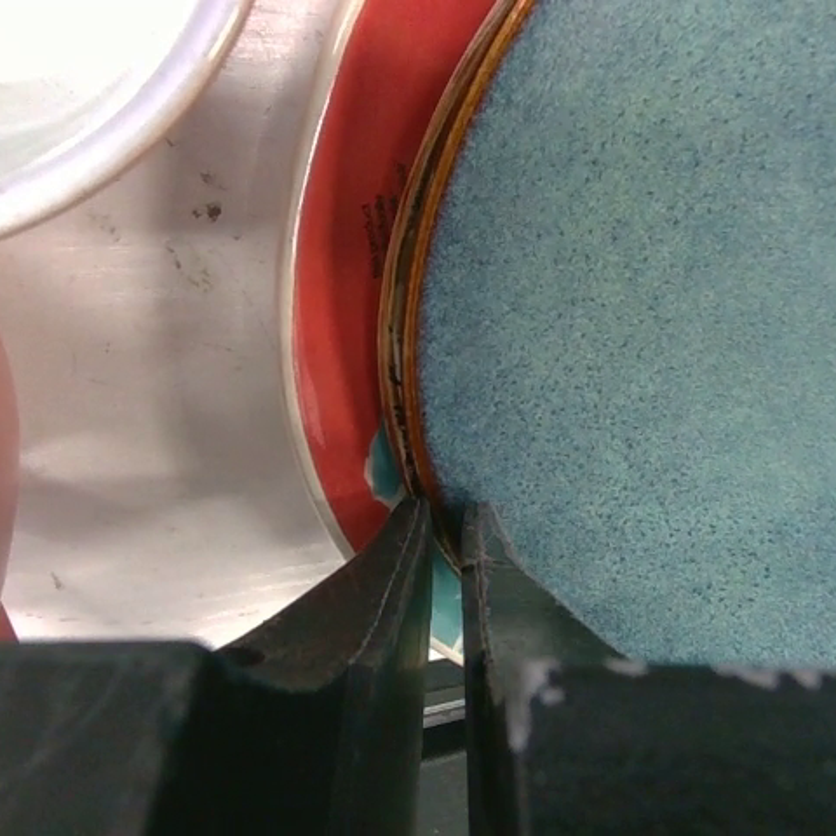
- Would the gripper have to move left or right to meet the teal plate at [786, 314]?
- right
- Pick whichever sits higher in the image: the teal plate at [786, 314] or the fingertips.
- The teal plate at [786, 314] is higher in the image.
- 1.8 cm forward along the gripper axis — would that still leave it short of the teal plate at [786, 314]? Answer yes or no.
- Yes
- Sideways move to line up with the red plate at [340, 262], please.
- Around 0.017 m to the left.
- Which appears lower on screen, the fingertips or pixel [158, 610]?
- In the shot, pixel [158, 610] appears lower than the fingertips.
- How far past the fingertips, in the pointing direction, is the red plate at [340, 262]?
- Around 0.015 m to go.
